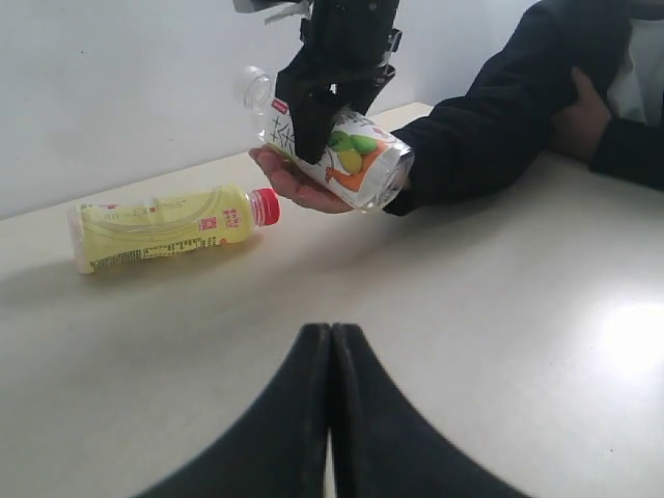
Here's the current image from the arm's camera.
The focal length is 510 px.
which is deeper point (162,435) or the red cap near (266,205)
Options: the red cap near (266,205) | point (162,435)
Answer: the red cap near (266,205)
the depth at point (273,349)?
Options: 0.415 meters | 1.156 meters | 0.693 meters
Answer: 0.415 meters
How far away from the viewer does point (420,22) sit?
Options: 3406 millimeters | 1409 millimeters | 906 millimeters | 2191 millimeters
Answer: 906 millimeters
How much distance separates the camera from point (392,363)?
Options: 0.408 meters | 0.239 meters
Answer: 0.408 meters
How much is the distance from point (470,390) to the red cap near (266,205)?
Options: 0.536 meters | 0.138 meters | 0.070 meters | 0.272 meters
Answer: 0.272 meters
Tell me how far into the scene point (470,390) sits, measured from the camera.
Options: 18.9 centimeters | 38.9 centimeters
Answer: 38.9 centimeters
